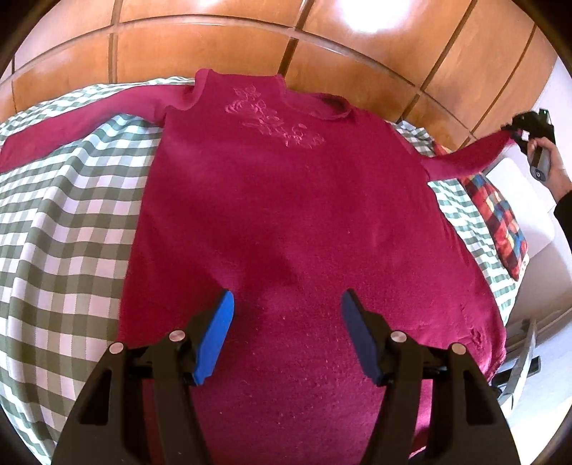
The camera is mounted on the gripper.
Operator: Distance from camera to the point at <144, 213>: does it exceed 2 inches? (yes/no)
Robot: yes
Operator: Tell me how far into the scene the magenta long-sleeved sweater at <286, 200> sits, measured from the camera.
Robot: 7.1 inches
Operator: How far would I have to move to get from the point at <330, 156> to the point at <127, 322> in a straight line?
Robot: 9.7 inches
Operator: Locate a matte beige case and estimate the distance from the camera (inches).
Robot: can't see any matte beige case
